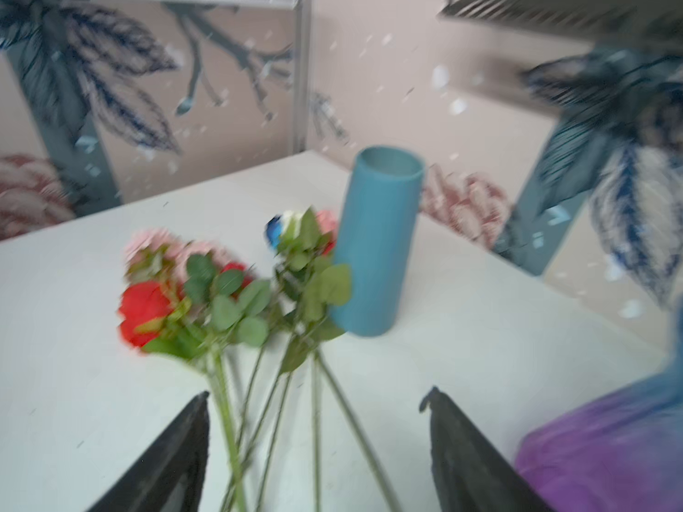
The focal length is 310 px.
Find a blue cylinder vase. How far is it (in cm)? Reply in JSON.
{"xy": [382, 202], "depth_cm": 29.7}
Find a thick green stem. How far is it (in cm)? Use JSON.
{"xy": [382, 480], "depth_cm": 28.8}
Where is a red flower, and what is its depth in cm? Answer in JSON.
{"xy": [145, 305], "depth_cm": 35.5}
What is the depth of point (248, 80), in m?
0.716
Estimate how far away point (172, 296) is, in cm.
37.5
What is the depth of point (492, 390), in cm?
36.6
